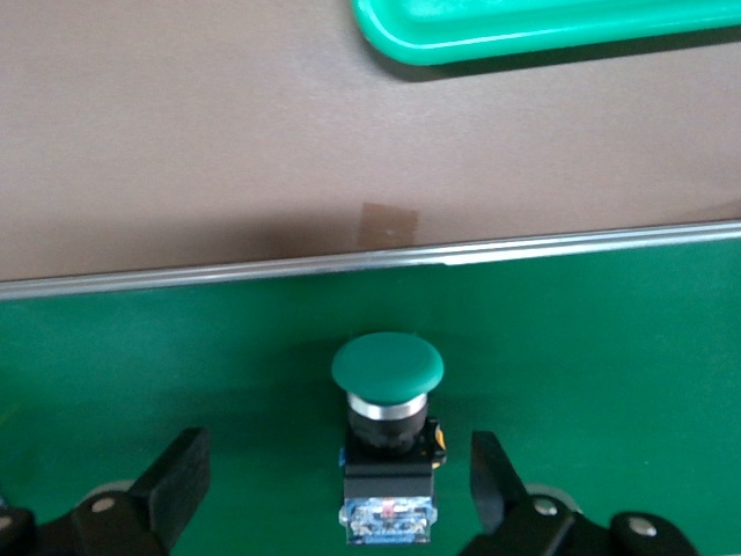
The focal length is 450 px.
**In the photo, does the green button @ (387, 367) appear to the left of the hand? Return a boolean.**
false

